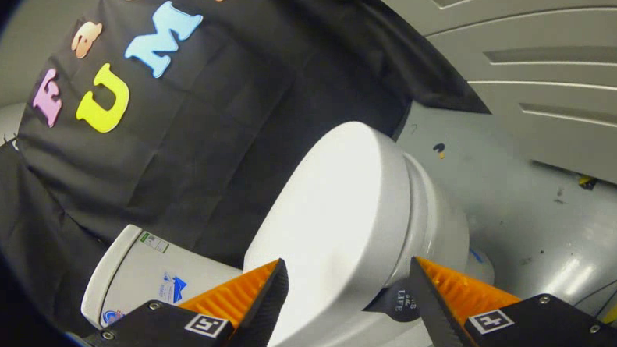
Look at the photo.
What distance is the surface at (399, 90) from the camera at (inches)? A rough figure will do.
44in
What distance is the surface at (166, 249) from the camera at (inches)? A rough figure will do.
19in
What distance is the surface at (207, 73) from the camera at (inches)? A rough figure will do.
40in
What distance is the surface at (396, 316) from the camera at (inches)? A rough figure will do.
6in
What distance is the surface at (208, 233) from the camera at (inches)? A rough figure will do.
46in
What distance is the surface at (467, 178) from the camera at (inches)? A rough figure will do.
25in
